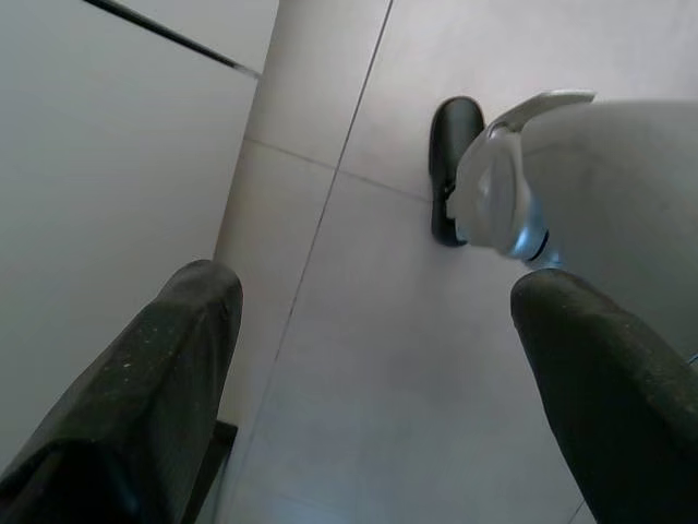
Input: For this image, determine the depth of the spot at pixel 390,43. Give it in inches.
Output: 21.7 inches.
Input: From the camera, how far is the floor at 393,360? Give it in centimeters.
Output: Roughly 66.9 centimeters from the viewpoint.
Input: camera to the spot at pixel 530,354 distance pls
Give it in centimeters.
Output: I'd say 9.6 centimeters.
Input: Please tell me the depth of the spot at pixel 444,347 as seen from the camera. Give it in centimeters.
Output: It's roughly 65.7 centimeters from the lens.
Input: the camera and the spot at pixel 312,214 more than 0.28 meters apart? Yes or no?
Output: Yes
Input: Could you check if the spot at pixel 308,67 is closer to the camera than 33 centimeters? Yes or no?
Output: No
